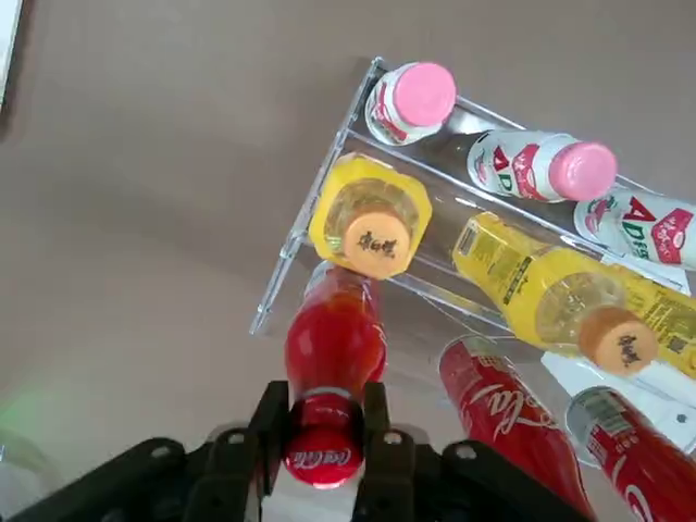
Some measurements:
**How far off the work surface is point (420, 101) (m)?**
0.200

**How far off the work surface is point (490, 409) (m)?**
0.278

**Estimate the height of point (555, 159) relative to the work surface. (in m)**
0.183

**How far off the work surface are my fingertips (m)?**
0.352

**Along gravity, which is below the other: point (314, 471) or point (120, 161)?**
point (120, 161)

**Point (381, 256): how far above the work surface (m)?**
0.310

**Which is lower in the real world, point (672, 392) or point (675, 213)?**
point (675, 213)

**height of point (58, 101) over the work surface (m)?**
0.000

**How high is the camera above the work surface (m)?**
0.489

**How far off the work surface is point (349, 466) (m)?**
0.375

